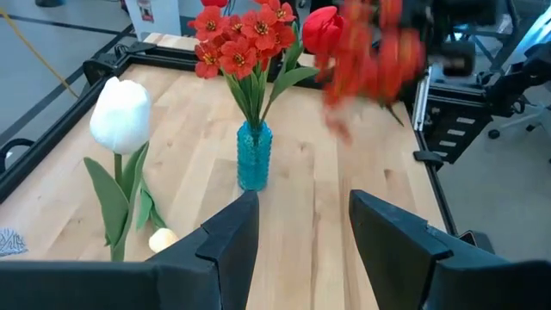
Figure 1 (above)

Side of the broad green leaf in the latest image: left.
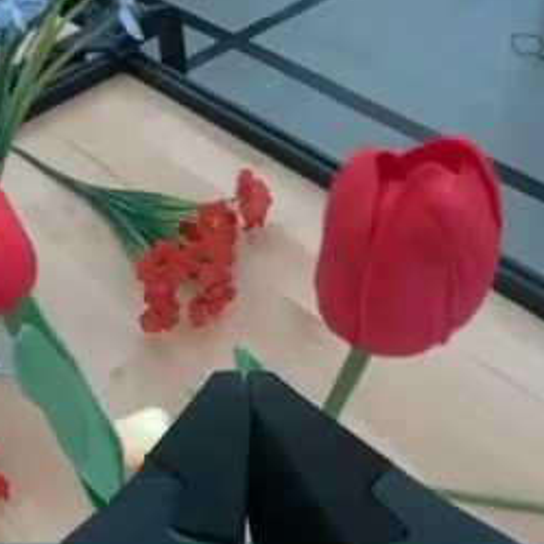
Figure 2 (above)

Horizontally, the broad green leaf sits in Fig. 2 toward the left.
